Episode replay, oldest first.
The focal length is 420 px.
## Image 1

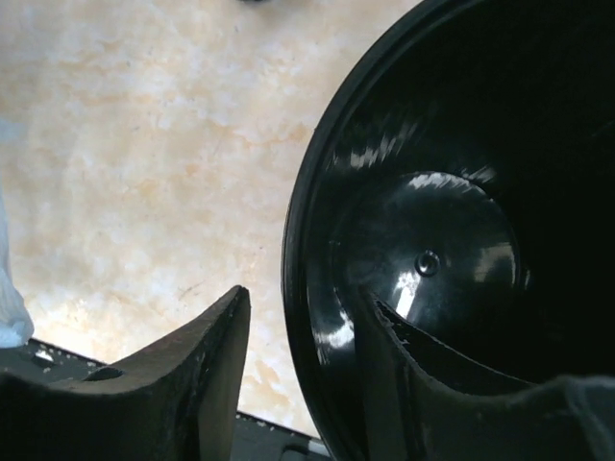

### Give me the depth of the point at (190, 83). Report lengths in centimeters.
About 42.4 cm.

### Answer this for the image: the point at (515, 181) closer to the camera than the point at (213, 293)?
Yes.

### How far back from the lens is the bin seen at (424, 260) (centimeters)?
About 32.2 cm.

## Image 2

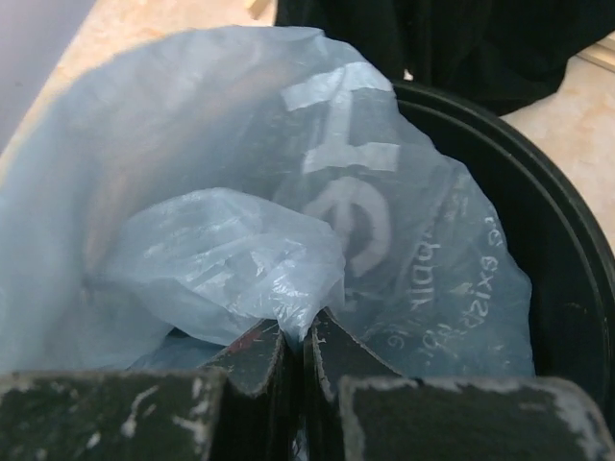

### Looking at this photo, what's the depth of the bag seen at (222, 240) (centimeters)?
About 11.8 cm.

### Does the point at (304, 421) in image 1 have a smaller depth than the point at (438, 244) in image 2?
No.

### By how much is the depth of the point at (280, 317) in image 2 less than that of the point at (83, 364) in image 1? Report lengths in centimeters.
30.2 cm.

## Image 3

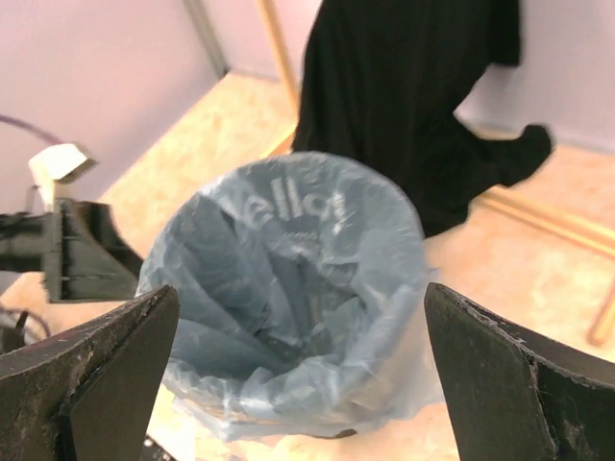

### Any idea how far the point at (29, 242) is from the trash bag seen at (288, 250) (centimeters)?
About 25.8 cm.

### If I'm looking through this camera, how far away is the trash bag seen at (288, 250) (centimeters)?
About 47.5 cm.

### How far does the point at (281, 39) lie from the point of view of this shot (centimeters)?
About 69.4 cm.

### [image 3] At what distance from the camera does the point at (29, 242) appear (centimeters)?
About 39.7 cm.

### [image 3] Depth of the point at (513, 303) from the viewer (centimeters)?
About 54.9 cm.

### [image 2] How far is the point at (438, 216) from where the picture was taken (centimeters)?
About 15.1 cm.

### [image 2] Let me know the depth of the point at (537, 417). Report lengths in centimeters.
About 3.1 cm.

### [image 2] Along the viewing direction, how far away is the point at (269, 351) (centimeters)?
About 8.5 cm.

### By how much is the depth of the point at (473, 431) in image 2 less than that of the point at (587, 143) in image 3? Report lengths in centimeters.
64.9 cm.

